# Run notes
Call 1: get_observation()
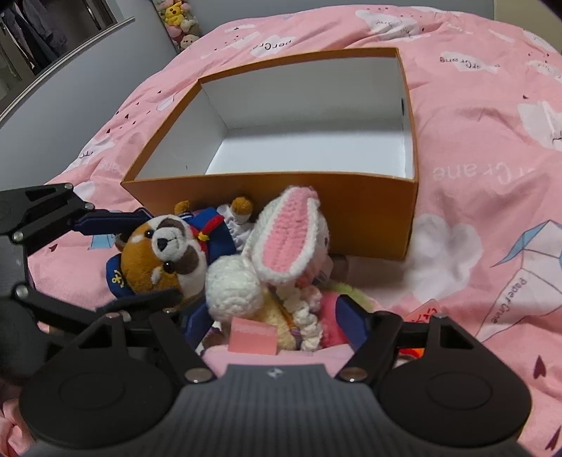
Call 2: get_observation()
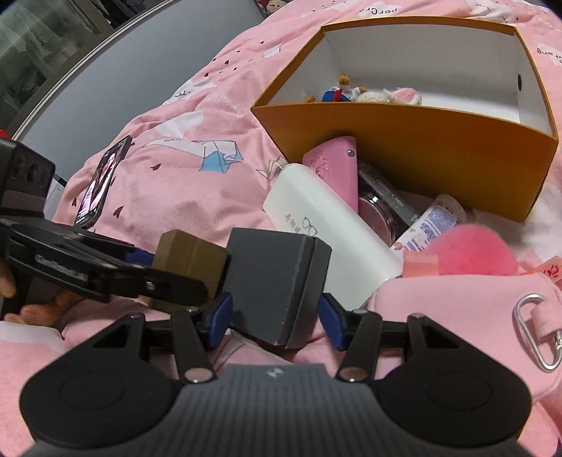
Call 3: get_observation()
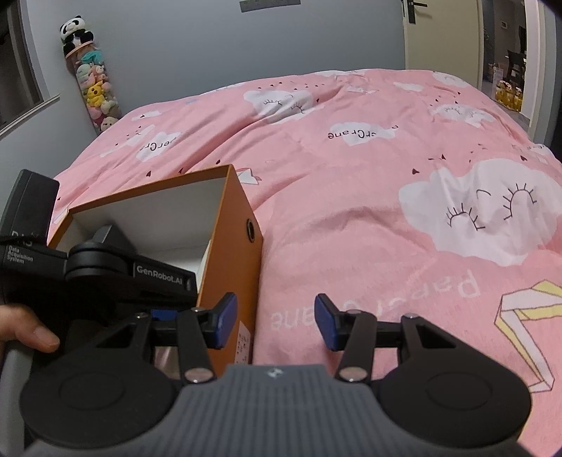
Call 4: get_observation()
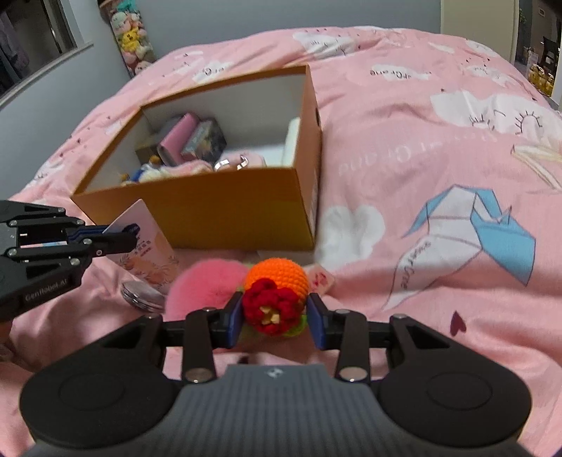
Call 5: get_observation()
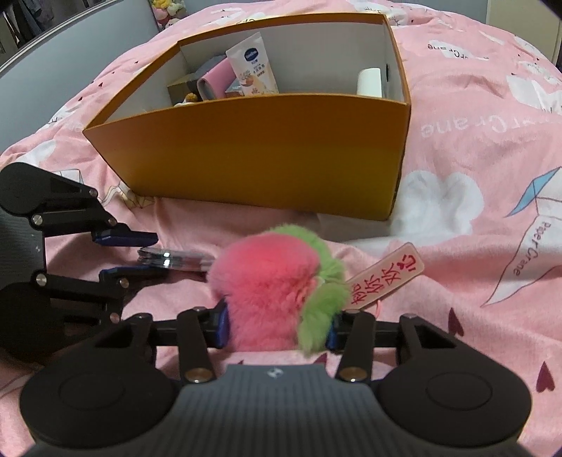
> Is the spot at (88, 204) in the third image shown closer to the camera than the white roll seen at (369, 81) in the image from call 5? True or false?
false
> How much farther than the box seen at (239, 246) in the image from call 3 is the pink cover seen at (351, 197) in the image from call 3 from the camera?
about 1.6 inches
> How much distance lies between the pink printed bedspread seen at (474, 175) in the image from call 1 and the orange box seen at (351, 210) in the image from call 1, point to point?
about 5.2 inches
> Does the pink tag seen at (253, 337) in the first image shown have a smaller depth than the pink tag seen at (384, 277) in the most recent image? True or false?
true
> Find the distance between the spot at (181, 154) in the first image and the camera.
about 13.8 inches
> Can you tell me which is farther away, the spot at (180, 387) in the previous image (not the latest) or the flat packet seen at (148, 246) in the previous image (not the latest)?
the flat packet seen at (148, 246) in the previous image (not the latest)
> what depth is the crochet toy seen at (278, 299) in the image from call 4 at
about 4.7 inches
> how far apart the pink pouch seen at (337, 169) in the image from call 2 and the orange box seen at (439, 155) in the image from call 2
about 3.8 inches
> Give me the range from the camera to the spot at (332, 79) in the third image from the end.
about 33.9 inches
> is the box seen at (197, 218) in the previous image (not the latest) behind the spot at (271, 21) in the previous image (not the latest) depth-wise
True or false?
false
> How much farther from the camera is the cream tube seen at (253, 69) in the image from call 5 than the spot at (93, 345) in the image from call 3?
7.2 inches
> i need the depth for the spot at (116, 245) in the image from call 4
about 7.0 inches
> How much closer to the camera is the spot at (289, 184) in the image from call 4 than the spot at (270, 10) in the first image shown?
49.6 inches
